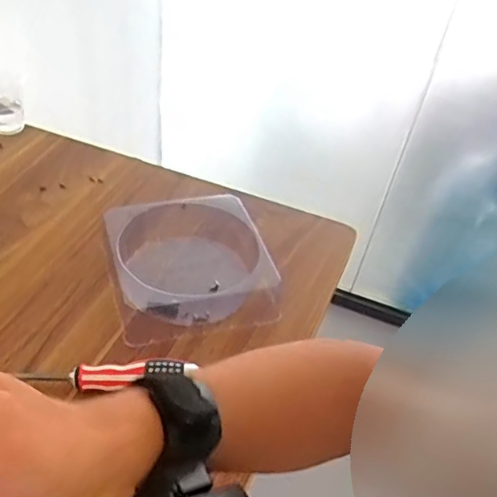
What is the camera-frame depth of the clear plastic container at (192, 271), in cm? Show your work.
Edge pixels: (116, 285), (271, 256)
True size parallel to the image plane ≈ 17.5 cm
Apparent size = √((271 − 116)² + (285 − 256)²) = 158 px
Focal length ≈ 560 px
Distance from the camera = focal length × true size ÷ apparent size = 560 × 17.5 ÷ 158 = 62.0 cm
